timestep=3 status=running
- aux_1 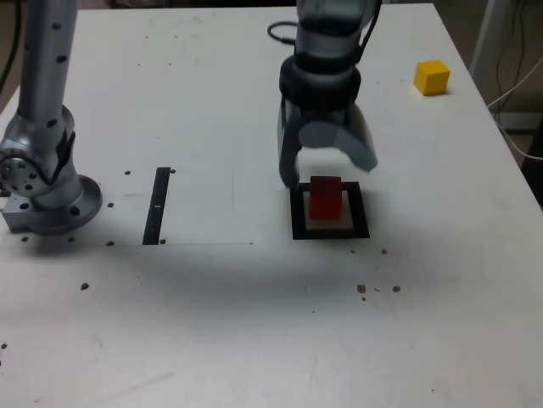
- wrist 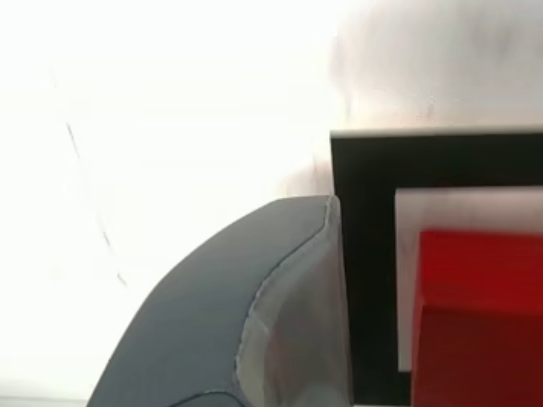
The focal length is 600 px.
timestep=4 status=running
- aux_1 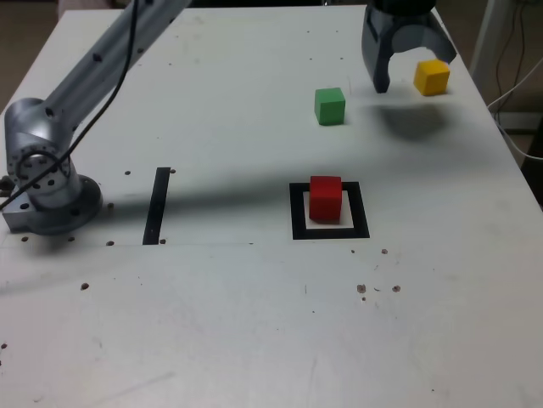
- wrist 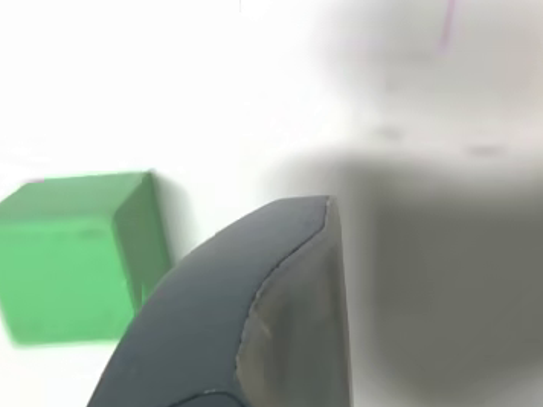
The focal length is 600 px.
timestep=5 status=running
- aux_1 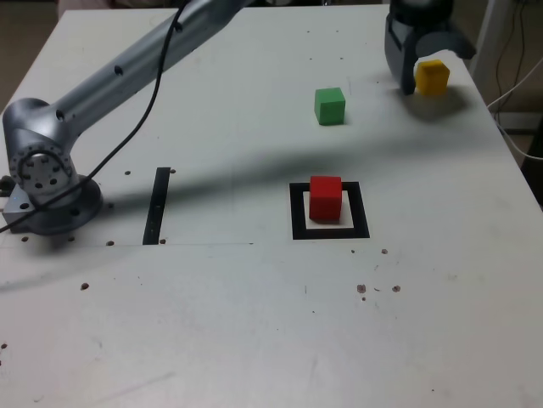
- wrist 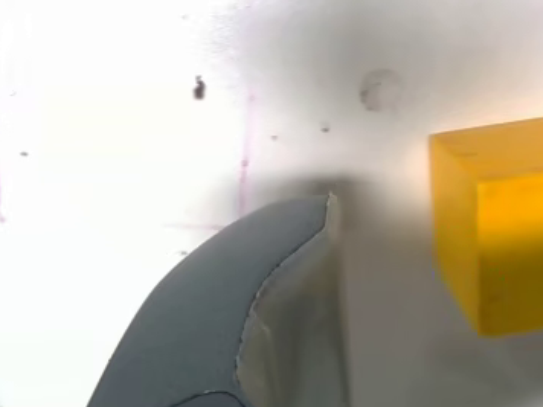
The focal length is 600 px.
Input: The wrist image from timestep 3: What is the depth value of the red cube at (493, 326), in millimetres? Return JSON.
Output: {"estimate_mm": 143}
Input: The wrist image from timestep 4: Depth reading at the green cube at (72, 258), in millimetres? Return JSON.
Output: {"estimate_mm": 167}
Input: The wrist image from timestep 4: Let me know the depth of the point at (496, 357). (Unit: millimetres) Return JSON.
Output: {"estimate_mm": 213}
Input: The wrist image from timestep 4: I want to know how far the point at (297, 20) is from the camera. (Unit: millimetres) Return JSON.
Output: {"estimate_mm": 176}
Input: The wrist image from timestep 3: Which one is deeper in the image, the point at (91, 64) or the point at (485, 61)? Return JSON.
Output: {"estimate": "point at (91, 64)"}
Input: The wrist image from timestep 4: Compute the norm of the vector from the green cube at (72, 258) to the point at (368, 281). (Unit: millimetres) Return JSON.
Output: {"estimate_mm": 97}
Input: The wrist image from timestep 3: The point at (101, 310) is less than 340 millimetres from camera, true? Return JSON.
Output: {"estimate": true}
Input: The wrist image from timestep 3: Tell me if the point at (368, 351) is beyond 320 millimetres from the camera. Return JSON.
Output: {"estimate": false}
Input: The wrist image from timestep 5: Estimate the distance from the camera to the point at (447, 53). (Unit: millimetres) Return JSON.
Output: {"estimate_mm": 151}
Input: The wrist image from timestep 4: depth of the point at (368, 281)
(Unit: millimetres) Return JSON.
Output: {"estimate_mm": 206}
